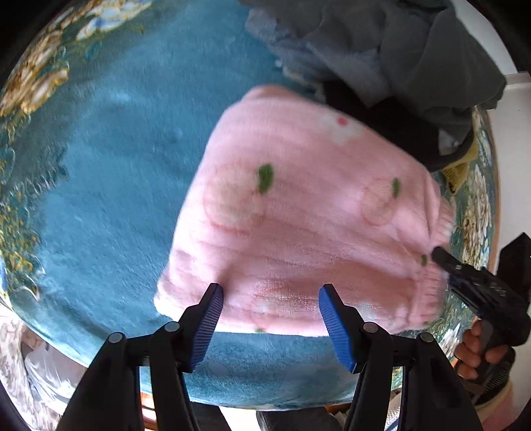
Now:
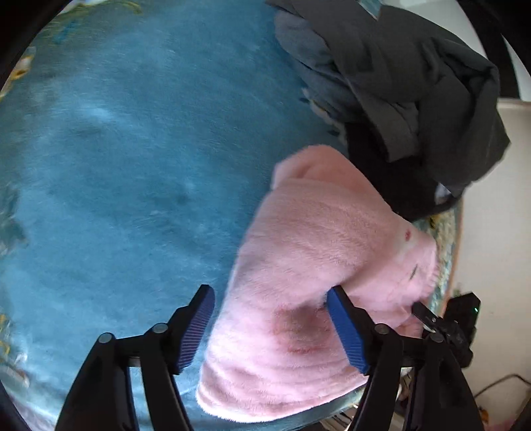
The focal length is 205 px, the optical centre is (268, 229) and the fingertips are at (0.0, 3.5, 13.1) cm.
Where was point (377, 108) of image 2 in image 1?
[339, 61]
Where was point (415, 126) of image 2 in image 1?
[378, 68]
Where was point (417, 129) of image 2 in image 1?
[379, 70]
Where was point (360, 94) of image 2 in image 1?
[322, 53]
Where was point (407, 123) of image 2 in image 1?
[369, 67]
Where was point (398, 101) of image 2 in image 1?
[358, 50]
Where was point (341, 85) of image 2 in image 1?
[303, 50]
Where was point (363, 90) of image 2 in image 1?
[322, 48]
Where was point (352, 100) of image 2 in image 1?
[318, 62]
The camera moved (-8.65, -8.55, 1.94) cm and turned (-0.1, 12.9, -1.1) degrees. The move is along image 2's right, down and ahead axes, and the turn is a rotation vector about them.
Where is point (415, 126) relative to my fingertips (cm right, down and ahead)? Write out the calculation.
Match in image 1: (378, 68)
Lens distortion: too large to triangulate
Depth ≈ 18.2 cm
Right of the camera ≈ 18.2 cm
Down from the camera ≈ -12.7 cm
Offset = (right, down, depth) - fingertips = (18.2, -12.7, 18.2) - (0.0, 3.5, 13.1) = (18.2, -16.2, 5.1) cm
Between the fingers? no
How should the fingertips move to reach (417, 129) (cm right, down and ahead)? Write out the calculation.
Match in image 1: (379, 70)
Lens distortion: too large to triangulate
Depth ≈ 18.4 cm
Right of the camera ≈ 18.6 cm
Down from the camera ≈ -12.5 cm
Offset = (right, down, depth) - fingertips = (18.6, -12.5, 18.4) - (0.0, 3.5, 13.1) = (18.6, -16.0, 5.3) cm
Between the fingers? no
